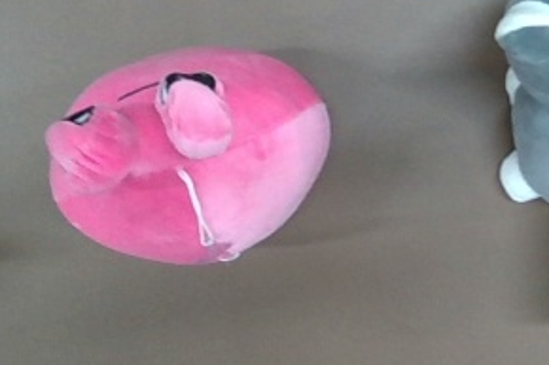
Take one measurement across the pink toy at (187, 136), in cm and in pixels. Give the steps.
Physical span ≈ 13.8 cm
Opposite edges: (187, 50), (187, 263)
Span in pixels = 263 - 50 = 213 px
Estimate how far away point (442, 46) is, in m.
0.567
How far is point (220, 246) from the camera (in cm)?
46.7
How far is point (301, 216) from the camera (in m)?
0.585
